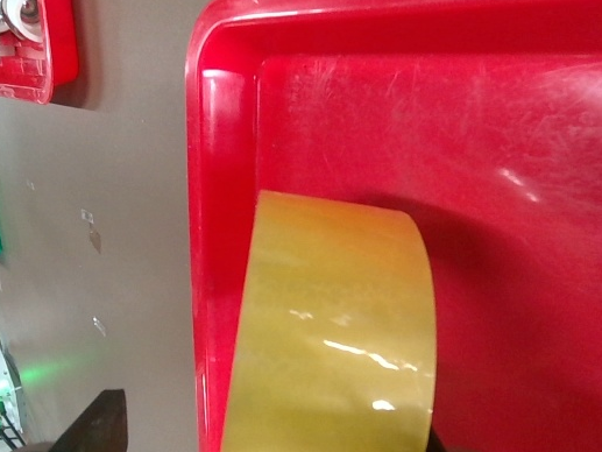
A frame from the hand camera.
Checking: how far is the spot at <353, 162> from my camera right now?
[A] 5.6 inches [B] 7.9 inches
[B]

The tape at <324, 355> or the spot at <544, 437>, farther from camera?
[A] the tape at <324, 355> [B] the spot at <544, 437>
[B]

The tray at <498, 191> from the tape at <324, 355>, distance?
[A] 5.6 inches [B] 3.5 inches
[B]

What distance separates the spot at <311, 94> from the camera?
[A] 8.3 inches [B] 1.3 inches [C] 4.4 inches [D] 2.4 inches
[A]

Depth-wise, which is further back, the spot at <217, 169> or the tray at <498, 191>?
[A] the spot at <217, 169> [B] the tray at <498, 191>
[A]

